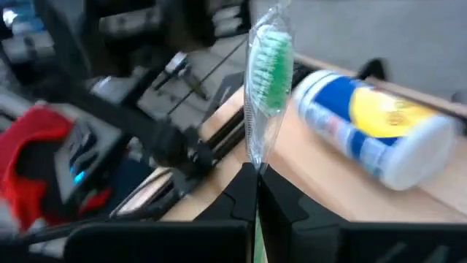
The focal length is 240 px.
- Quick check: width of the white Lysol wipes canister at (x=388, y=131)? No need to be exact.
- Approximately 4 in.
